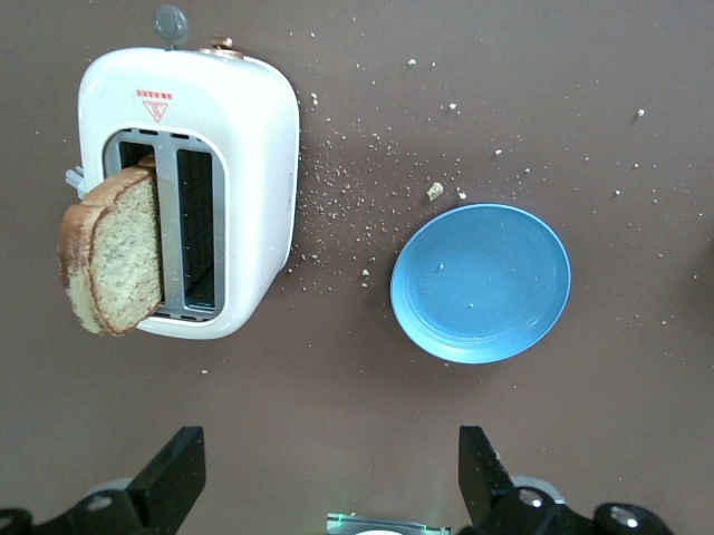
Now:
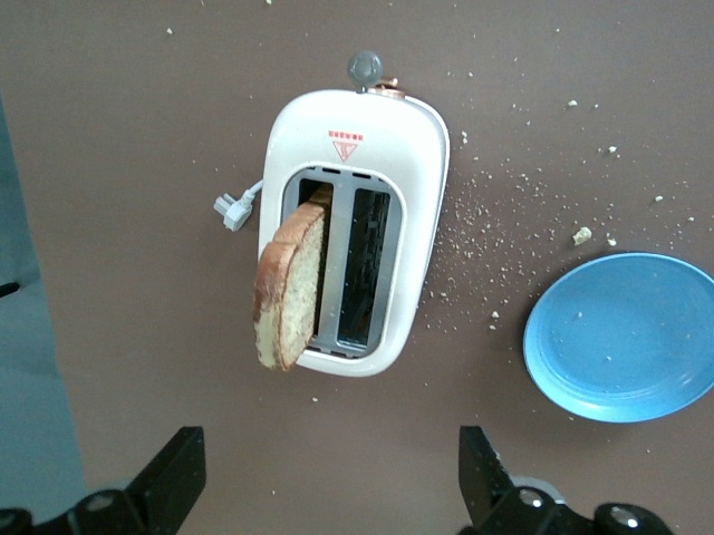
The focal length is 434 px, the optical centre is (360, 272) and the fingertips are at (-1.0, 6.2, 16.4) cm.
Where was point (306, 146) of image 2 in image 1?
[116, 107]
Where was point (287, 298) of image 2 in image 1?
[101, 261]
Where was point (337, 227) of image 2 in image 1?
[165, 191]
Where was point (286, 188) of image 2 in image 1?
[104, 152]
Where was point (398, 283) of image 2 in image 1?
[232, 242]
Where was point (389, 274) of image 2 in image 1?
[223, 234]
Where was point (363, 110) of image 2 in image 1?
[170, 68]
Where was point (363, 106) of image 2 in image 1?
[170, 63]
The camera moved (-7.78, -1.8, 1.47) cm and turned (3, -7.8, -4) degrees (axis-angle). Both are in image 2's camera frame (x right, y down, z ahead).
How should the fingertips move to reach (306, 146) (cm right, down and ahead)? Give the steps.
Same point in image 1: (116, 107)
Lens distortion: small
Without the rotation = (116, 107) rotated by (-3, 7.8, 4) degrees = (202, 128)
Shift in x = 202 - 306 = -104 px
Pixels from centre = 202 - 360 = -158 px
Depth = (focal length · move right - pixels from centre · move ahead) / shift = (434 · (-7.78) - (-158) · 1.47) / (-104) = (-3376.52 - (-232.26)) / (-104) = -3144.26 / (-104) = 30.2 cm
Right of the camera = (x - centre x) · depth / focal length = (306 - 360) · 30.2 / 434 = -3.8 cm
Down from the camera = (y - centre y) · depth / focal length = (146 - 272) · 30.2 / 434 = -8.8 cm
From the fingertips = (right, down, depth) - fingertips = (-3.8, -8.8, 30.2) - (-1.0, 6.2, 16.4) = (-2.8, -15.0, 13.8) cm
If I closed now, would that point be between the fingertips? no
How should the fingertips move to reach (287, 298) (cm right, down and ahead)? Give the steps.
Same point in image 1: (101, 261)
Lens distortion: small
Without the rotation = (101, 261) rotated by (-3, 7.8, 4) degrees = (176, 269)
Shift in x = 176 - 287 = -111 px
Pixels from centre = 176 - 360 = -184 px
Depth = (focal length · move right - pixels from centre · move ahead) / shift = (434 · (-7.78) - (-184) · 1.47) / (-111) = (-3376.52 - (-270.48)) / (-111) = -3106.04 / (-111) = 28.0 cm
Right of the camera = (x - centre x) · depth / focal length = (287 - 360) · 28.0 / 434 = -4.7 cm
Down from the camera = (y - centre y) · depth / focal length = (298 - 272) · 28.0 / 434 = 1.7 cm
From the fingertips = (right, down, depth) - fingertips = (-4.7, 1.7, 28.0) - (-1.0, 6.2, 16.4) = (-3.7, -4.5, 11.6) cm
If I closed now, would that point be between the fingertips? no
